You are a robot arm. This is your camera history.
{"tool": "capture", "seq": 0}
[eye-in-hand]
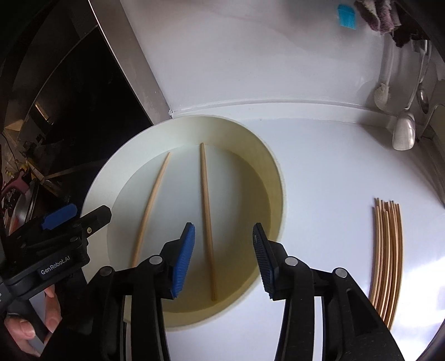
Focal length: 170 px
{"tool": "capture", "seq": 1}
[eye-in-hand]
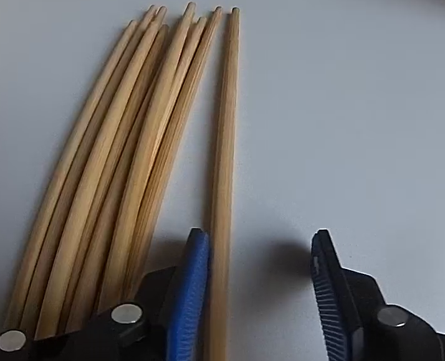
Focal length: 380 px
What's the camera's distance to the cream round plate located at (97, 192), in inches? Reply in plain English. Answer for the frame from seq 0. About 9.1 in from the camera.
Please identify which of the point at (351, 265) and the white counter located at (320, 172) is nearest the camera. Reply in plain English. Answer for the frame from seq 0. The point at (351, 265) is the nearer one.
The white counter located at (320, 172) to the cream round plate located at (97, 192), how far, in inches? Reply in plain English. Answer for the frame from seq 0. About 14.4 in apart.
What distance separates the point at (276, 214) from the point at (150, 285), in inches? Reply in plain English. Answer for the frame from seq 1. Close to 2.3 in.
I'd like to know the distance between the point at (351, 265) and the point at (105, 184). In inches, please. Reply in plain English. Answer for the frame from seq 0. Best guess: 15.6 in.
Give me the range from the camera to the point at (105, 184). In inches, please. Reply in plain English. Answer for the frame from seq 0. The depth is 9.7 in.
